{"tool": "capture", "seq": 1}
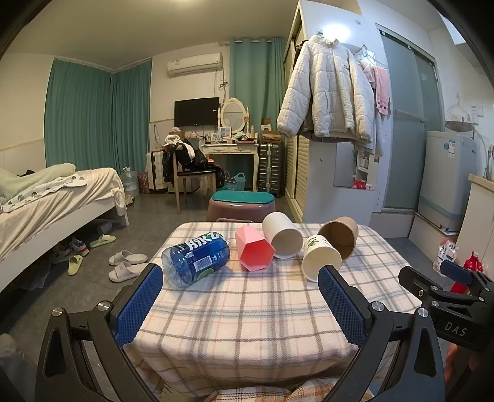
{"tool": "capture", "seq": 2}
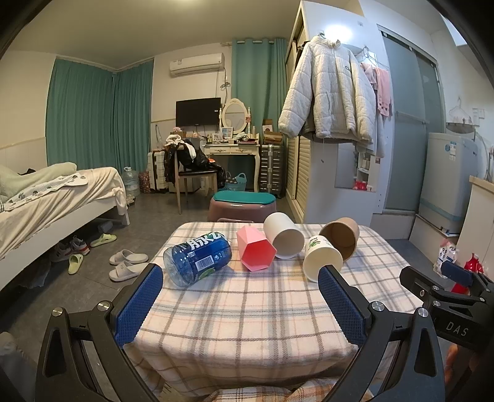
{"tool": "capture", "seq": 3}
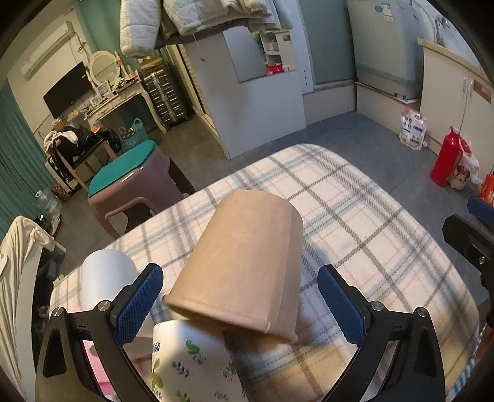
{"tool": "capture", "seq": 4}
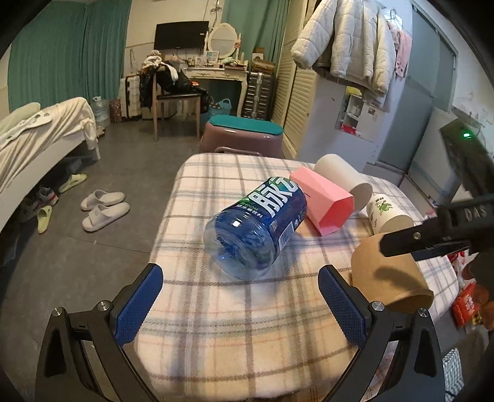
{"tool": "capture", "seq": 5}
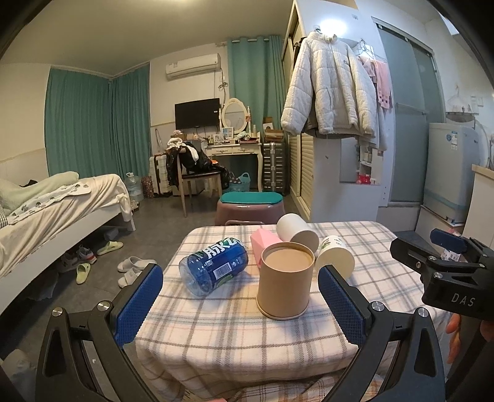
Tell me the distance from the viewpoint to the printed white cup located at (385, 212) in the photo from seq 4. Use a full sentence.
The printed white cup located at (385, 212) in the photo from seq 4 appears at a camera distance of 8.7 inches.
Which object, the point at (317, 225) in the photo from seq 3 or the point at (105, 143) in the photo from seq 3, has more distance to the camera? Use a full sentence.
Seen from the camera, of the point at (317, 225) in the photo from seq 3 and the point at (105, 143) in the photo from seq 3 the further one is the point at (105, 143) in the photo from seq 3.
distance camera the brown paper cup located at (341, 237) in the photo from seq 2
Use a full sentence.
The brown paper cup located at (341, 237) in the photo from seq 2 is at a depth of 14.4 inches.
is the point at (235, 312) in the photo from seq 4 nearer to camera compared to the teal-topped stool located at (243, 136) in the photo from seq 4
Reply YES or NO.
YES
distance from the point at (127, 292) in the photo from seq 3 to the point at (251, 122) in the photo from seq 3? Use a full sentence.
The distance from the point at (127, 292) in the photo from seq 3 to the point at (251, 122) in the photo from seq 3 is 45.6 inches.
